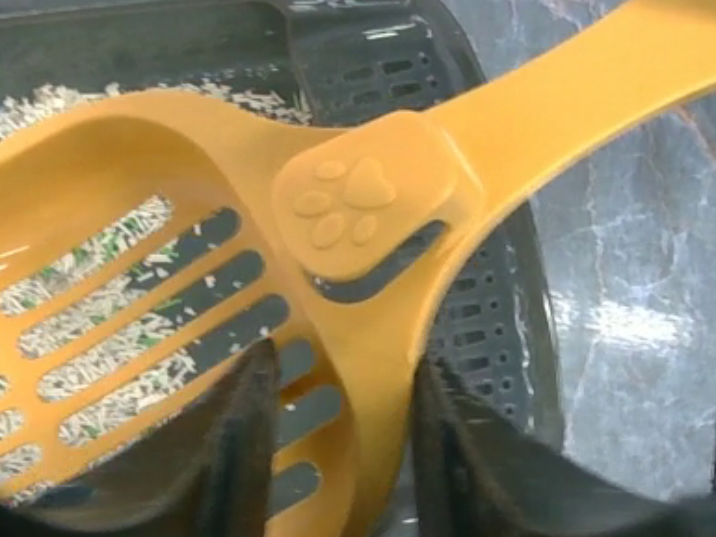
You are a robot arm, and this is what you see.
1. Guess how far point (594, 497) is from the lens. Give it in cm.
7.3 cm
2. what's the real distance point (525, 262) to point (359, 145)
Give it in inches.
7.1 in
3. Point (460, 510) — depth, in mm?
69 mm
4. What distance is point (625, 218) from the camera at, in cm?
36.6 cm
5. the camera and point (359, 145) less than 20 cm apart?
yep
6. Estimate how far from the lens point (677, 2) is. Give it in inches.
4.8 in
